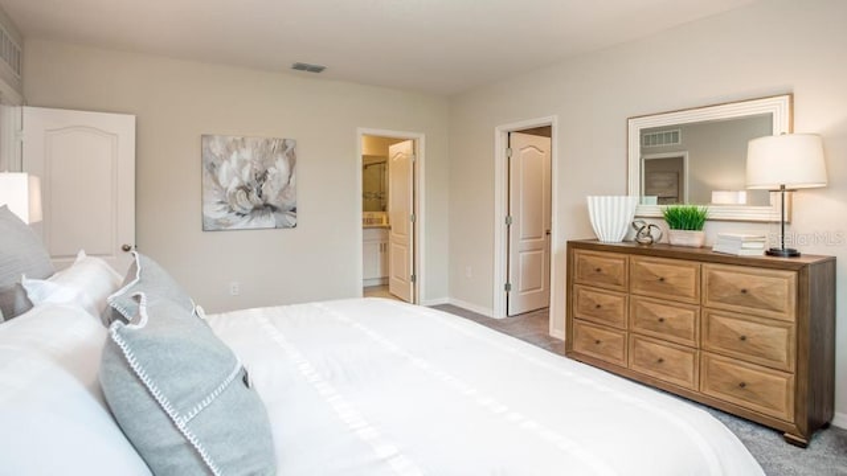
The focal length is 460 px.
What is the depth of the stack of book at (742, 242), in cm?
269.1
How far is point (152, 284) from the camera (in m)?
1.415
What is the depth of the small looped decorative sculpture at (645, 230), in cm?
344.7
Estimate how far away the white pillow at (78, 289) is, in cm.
146.1
